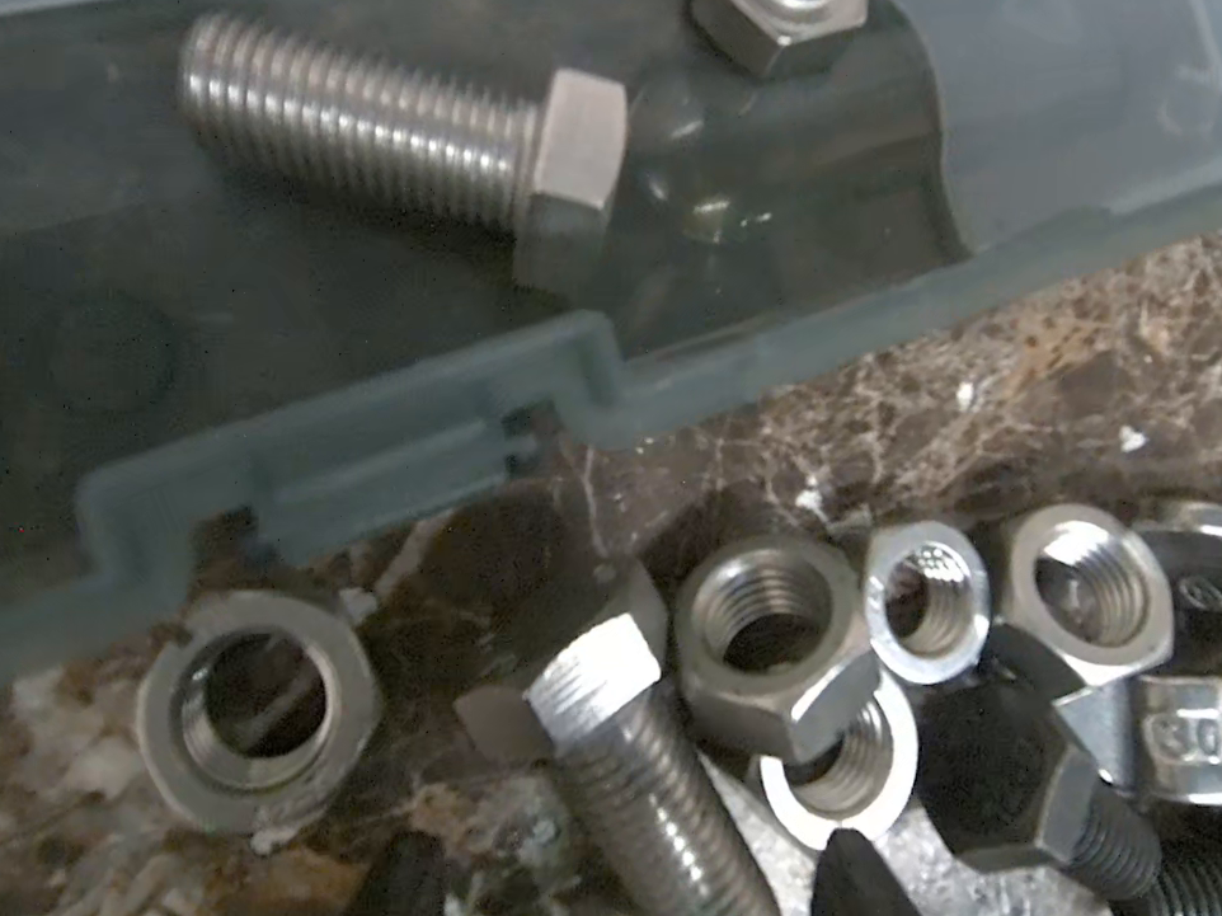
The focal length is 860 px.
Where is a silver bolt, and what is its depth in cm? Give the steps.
Pixel: (400, 137)
Edge pixels: (179, 88), (612, 192)
Apparent span = sqrt((612 - 179)^2 + (192 - 88)^2) = 445 px
True span: about 4.9 cm
Depth = focal length * true span / apparent span = 860 * 4.9 / 445 = 9.5 cm
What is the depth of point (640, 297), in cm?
12.2
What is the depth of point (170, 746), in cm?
9.0
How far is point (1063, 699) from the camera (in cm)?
12.3
